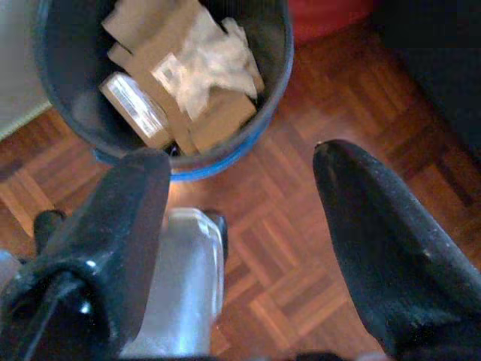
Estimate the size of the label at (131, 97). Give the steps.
True size ≈ 10.0 cm
Edges: (115, 77), (158, 131)
Size in the image = √((158 − 115)² + (131 − 77)²) = 69 px
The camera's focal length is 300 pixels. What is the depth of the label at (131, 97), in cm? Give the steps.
Distance from the camera = focal length × true size ÷ size in the image = 300 × 10.0 ÷ 69 = 43.5 cm
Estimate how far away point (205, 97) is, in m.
0.456
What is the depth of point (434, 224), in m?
0.060
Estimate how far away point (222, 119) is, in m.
0.435
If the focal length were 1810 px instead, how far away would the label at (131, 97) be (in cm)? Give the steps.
Distance from the camera = focal length × true size ÷ size in the image = 1810 × 10.0 ÷ 69 = 262.3 cm
